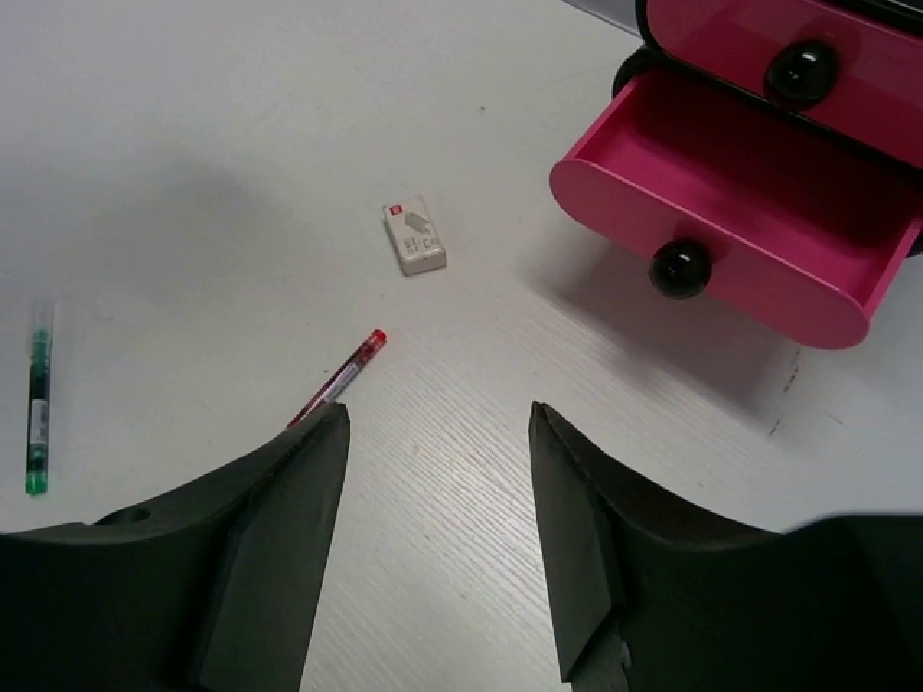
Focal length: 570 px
In the left-right direction, the teal pen at <43, 309> is displaced from the claw by 11.3 inches left.
I need to move sideways to line up with the red pen at <351, 368>, and the move is 2.5 inches left.
Only counting the approach direction, the teal pen at <43, 309> is forward of the fingertip plane by 7.4 inches.
Measured along the approach axis, the fingertips are short of the red pen at <351, 368> by 5.4 inches.
